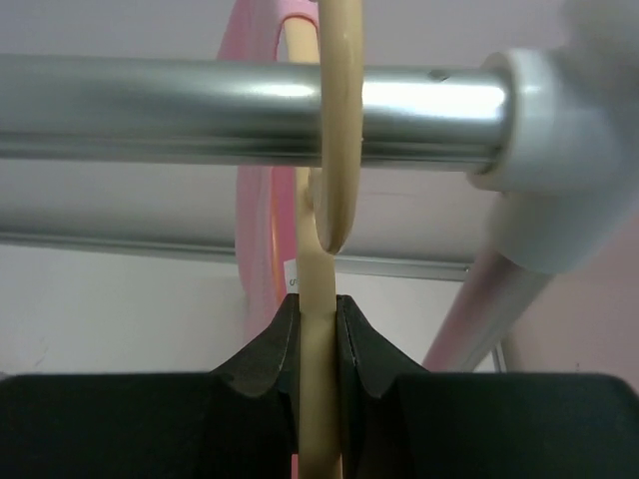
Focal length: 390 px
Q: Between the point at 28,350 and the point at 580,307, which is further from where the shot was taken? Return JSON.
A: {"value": "point at 28,350"}
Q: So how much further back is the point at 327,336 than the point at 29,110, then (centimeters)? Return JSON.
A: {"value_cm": 3.5}
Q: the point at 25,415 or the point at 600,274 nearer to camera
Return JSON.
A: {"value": "point at 25,415"}
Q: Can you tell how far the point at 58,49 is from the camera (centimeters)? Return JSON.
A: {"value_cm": 48.2}
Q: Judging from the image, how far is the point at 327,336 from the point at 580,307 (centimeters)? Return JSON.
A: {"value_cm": 52.1}
